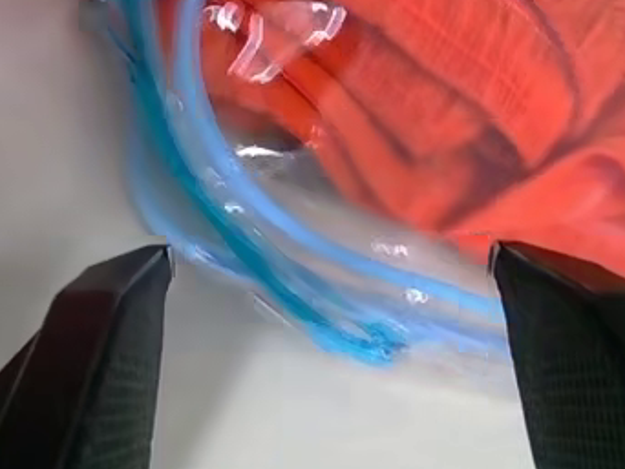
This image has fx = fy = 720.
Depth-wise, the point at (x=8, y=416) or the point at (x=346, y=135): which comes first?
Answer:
the point at (x=8, y=416)
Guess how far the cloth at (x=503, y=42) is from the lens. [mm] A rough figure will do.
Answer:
Close to 161 mm.
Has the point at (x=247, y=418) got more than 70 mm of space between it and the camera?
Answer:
Yep
